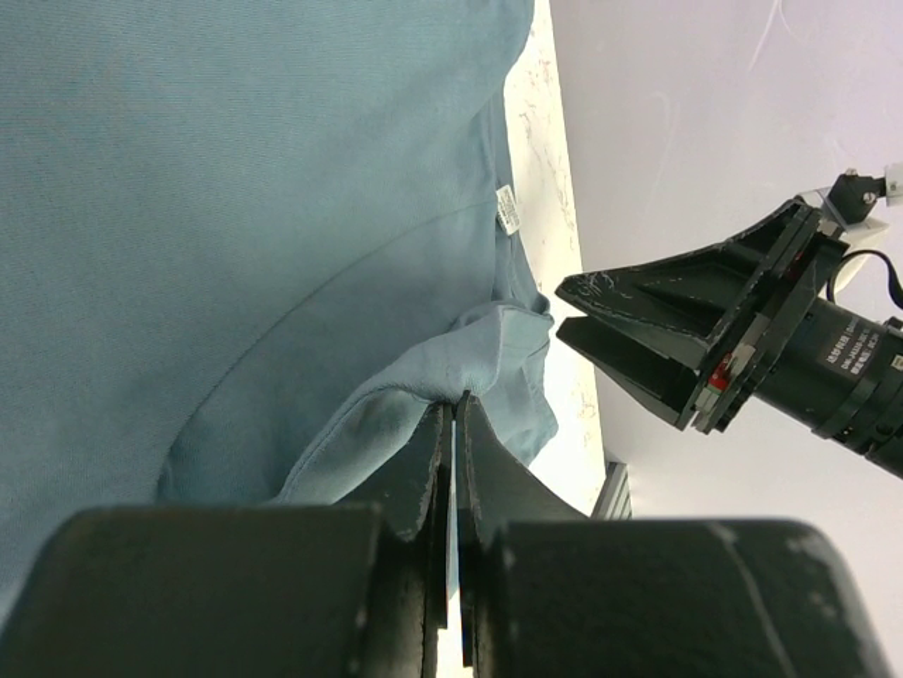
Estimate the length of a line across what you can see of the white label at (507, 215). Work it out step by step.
Physical size ≈ 2.5 cm
Endpoints: (501, 188), (512, 233)
Size in the image = √((512 - 501)² + (233 - 188)²) = 46 px
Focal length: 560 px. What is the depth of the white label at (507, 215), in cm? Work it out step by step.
Distance = focal length · physical size / size in the image = 560 · 2.5 / 46 = 30.4 cm
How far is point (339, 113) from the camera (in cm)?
20.2
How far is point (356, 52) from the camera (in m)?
0.208
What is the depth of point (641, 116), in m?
0.441
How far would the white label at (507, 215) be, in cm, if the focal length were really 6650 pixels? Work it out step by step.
Distance = focal length · physical size / size in the image = 6650 · 2.5 / 46 = 361.4 cm
